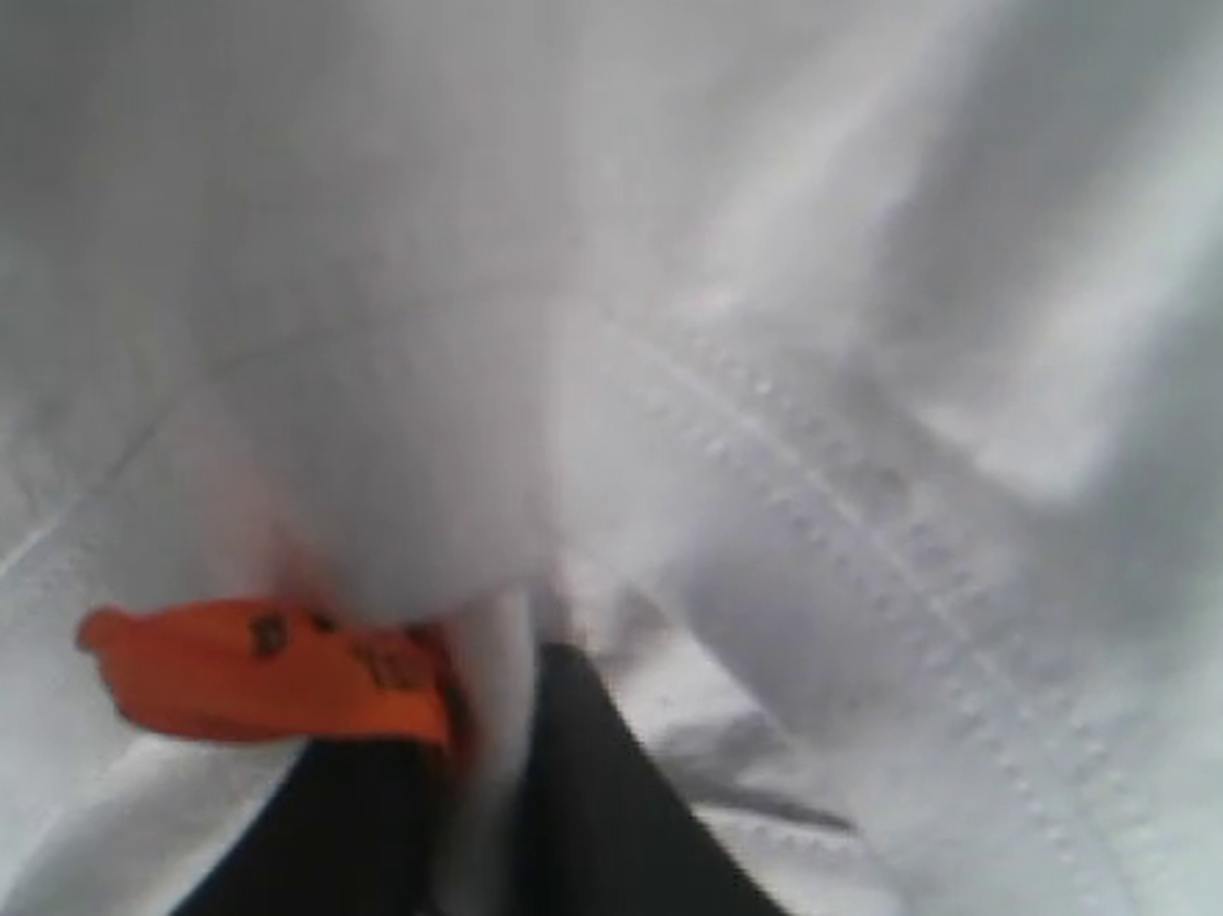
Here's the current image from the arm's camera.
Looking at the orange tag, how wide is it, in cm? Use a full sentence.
Side to side, the width of the orange tag is about 1.1cm.

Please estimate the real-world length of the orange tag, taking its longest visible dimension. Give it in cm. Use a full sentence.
End to end, the orange tag spans about 2.9cm.

